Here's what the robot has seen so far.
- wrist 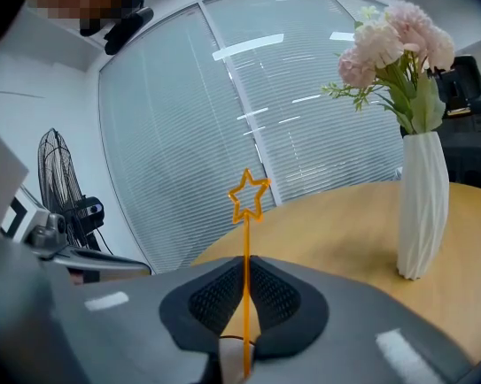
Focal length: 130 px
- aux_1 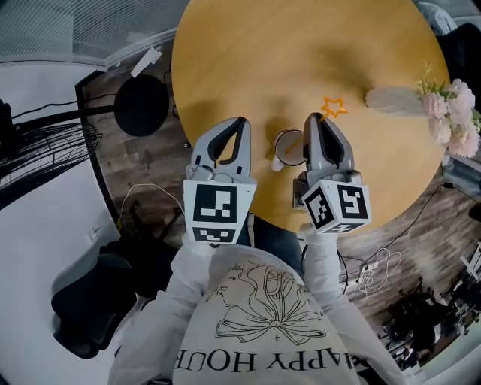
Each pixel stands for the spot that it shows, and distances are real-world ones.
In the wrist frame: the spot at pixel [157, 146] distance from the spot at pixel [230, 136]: 18.5 inches.
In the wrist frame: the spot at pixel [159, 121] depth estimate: 27.6 inches.
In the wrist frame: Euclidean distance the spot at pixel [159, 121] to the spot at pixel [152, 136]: 4.0 inches.
